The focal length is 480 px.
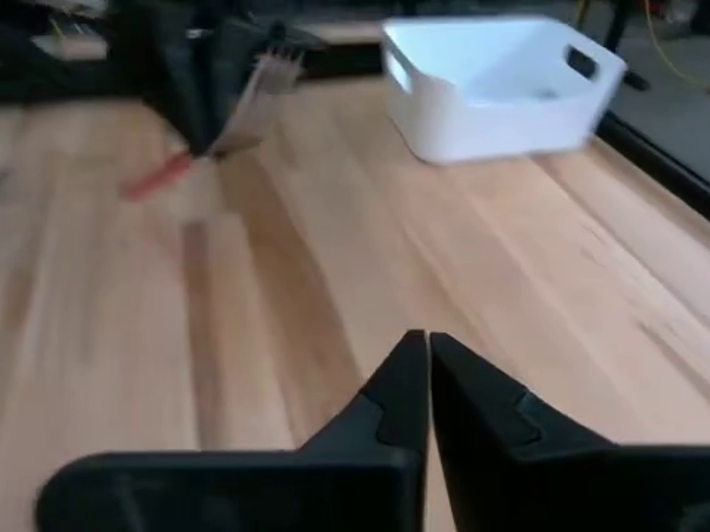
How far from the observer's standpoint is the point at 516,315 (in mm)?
299

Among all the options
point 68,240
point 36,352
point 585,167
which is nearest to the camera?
point 36,352

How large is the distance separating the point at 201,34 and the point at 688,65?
3.722m

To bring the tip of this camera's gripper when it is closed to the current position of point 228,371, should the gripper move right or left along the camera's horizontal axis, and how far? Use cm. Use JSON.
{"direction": "left", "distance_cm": 8.6}

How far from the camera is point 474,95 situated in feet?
1.704

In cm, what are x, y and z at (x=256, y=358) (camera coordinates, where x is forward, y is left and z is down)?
(27.3, 5.4, 5.2)

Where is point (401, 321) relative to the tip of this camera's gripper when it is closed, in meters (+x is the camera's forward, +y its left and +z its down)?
(0.185, -0.011, 0.015)

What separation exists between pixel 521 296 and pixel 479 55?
304mm

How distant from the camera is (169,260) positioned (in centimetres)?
32.9

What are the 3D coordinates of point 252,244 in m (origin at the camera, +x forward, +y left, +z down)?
(0.343, 0.071, -0.015)

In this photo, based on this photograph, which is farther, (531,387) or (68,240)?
(68,240)

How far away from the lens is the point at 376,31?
67.9 cm

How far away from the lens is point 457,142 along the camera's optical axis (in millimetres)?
408

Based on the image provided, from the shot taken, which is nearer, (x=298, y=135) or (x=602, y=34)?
(x=298, y=135)

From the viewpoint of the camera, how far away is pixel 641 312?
30.1 cm

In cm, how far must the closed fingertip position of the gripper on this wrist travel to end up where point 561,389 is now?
18.7

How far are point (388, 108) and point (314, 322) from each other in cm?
29.7

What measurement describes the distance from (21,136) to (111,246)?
0.194m

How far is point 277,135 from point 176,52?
0.658 feet

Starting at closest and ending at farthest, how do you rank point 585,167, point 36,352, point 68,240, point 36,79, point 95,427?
point 95,427 < point 36,352 < point 68,240 < point 585,167 < point 36,79

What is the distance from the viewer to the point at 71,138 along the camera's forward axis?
17.47 inches

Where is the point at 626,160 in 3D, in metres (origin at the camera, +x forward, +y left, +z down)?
(0.442, -0.261, -0.102)

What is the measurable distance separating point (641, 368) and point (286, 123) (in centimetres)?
37.2

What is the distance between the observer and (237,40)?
0.924ft

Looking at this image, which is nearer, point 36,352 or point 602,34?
point 36,352

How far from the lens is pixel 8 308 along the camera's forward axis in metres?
0.297

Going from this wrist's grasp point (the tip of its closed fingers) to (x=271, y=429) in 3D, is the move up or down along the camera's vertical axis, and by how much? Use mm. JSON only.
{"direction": "down", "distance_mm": 63}
